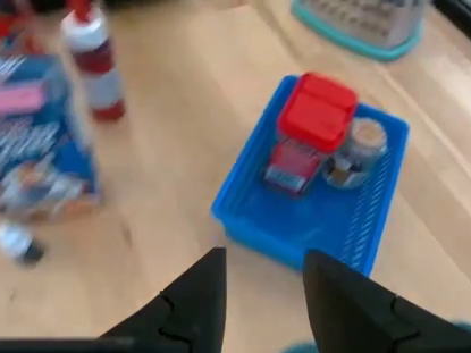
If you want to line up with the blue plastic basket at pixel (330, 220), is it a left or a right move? Right, no doubt.
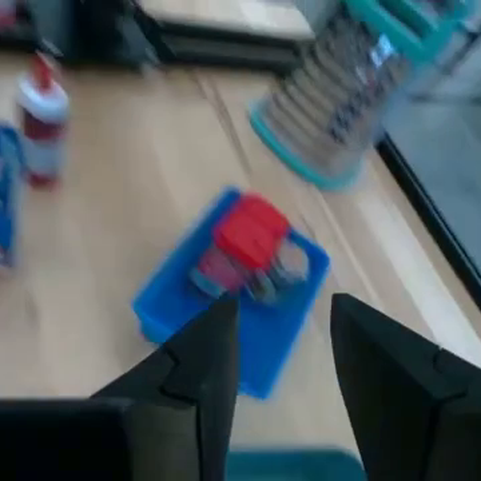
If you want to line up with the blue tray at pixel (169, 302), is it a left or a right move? Left, no doubt.
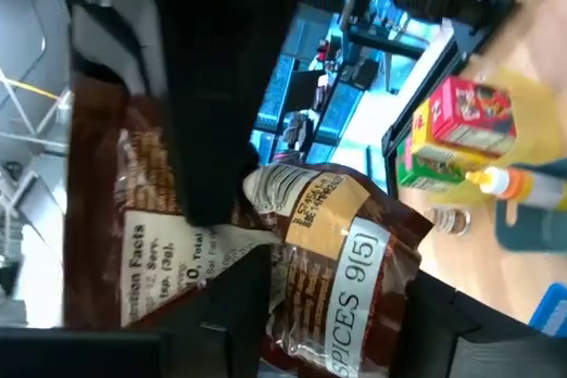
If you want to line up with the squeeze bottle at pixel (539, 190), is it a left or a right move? Right, no doubt.
